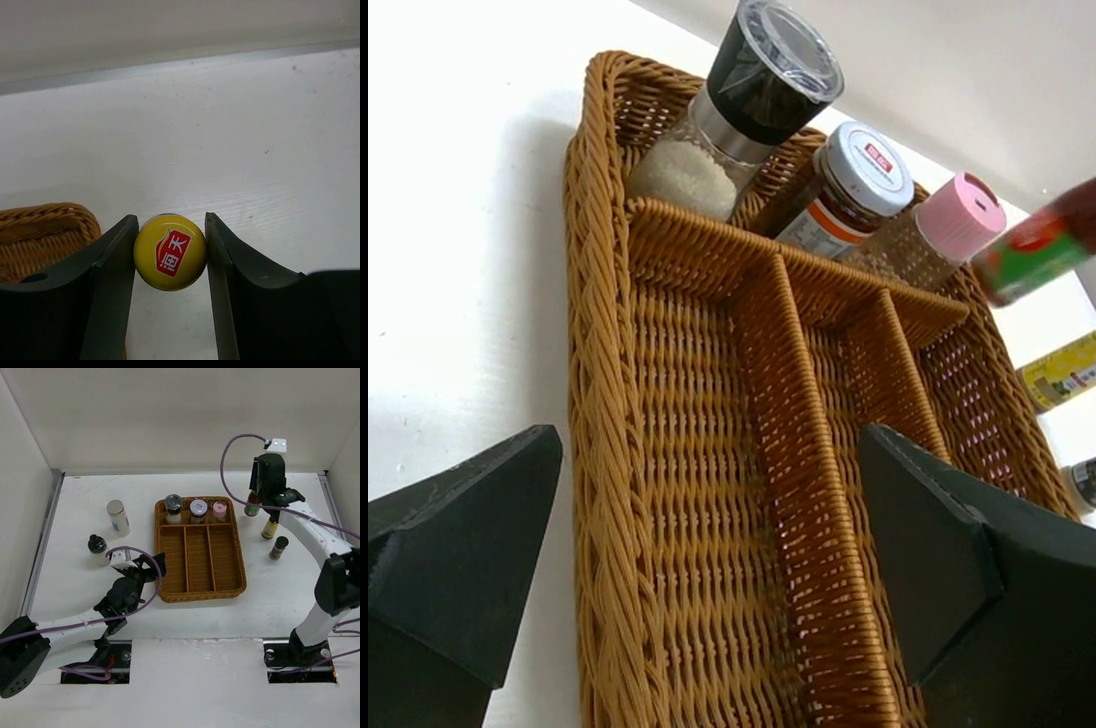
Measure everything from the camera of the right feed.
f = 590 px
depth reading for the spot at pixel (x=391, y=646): 7.6 centimetres.
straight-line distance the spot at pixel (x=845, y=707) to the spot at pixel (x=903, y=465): 17.2 centimetres.
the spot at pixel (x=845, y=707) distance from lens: 23.5 centimetres.
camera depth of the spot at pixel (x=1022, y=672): 6.8 centimetres.
